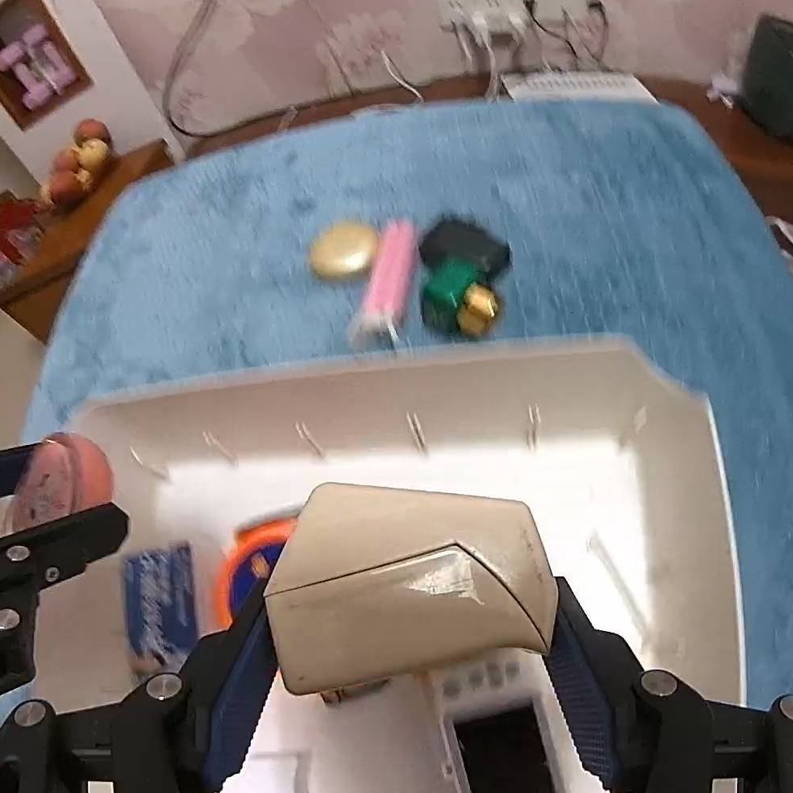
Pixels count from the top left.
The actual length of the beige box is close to six centimetres.
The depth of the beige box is ten centimetres.
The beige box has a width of four centimetres.
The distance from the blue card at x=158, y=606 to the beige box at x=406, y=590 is twenty centimetres.
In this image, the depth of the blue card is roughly twenty-three centimetres.
